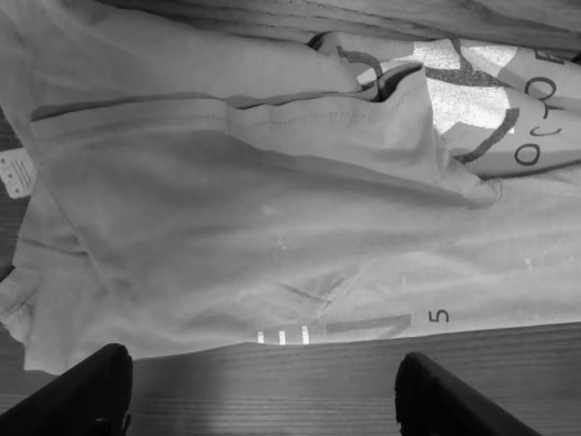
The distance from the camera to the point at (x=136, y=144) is 21.5 centimeters.
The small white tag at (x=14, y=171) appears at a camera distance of 21.4 centimeters.
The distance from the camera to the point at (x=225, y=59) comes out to 20.0 centimeters.
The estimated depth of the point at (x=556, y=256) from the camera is 28.0 centimeters.
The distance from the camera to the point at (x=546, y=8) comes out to 20.8 centimeters.
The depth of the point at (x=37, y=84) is 19.5 centimeters.
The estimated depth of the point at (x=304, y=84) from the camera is 20.9 centimeters.
